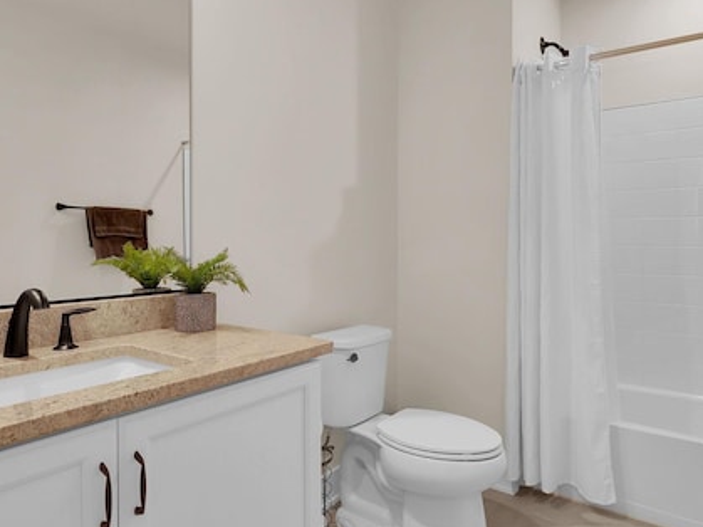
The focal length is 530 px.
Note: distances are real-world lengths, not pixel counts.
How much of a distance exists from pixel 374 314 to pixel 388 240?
380mm

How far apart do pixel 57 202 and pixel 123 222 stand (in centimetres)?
19

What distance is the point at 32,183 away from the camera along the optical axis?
4.43 feet

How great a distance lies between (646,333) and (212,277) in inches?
94.7

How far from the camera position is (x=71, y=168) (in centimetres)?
143

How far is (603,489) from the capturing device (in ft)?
7.29

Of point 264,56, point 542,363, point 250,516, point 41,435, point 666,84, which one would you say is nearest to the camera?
point 41,435

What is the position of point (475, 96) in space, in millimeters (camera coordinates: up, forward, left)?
(795, 2451, -590)

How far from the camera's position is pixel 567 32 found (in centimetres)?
296

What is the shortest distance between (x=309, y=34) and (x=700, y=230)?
86.6 inches

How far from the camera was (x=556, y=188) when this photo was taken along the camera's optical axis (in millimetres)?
2278

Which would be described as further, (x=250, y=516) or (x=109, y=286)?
(x=109, y=286)

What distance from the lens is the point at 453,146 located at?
2.53m

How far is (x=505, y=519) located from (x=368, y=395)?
0.79 metres

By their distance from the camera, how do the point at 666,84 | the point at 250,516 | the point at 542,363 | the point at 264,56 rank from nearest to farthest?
the point at 250,516
the point at 264,56
the point at 542,363
the point at 666,84

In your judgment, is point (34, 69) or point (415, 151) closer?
point (34, 69)

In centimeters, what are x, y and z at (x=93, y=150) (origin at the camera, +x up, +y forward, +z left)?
(32, 148, 72)

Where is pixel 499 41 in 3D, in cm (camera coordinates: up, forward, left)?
(103, 236, -68)

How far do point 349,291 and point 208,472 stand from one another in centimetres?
138

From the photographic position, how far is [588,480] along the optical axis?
2241 mm

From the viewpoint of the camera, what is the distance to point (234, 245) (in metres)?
1.86

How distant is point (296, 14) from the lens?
2.07m

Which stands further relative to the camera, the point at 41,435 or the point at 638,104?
the point at 638,104
